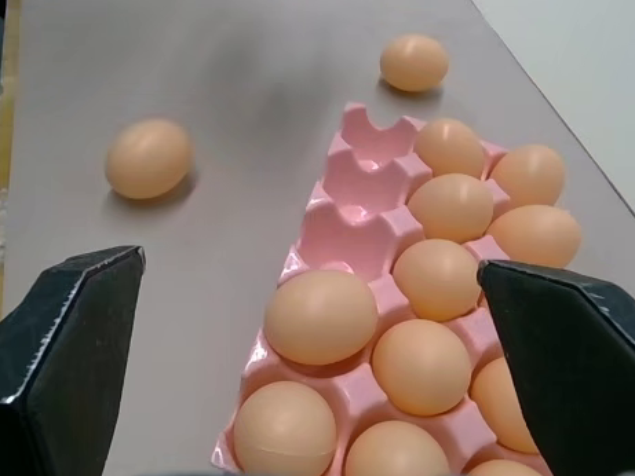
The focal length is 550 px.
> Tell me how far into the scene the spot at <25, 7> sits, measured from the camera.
38.4 centimetres
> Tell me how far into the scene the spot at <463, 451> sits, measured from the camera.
20.9 centimetres
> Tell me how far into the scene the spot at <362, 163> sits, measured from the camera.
33.6 centimetres
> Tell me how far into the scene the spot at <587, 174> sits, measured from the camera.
38.2 centimetres
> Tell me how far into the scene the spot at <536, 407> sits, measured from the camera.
8.7 centimetres
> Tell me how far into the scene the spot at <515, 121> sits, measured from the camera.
40.3 centimetres
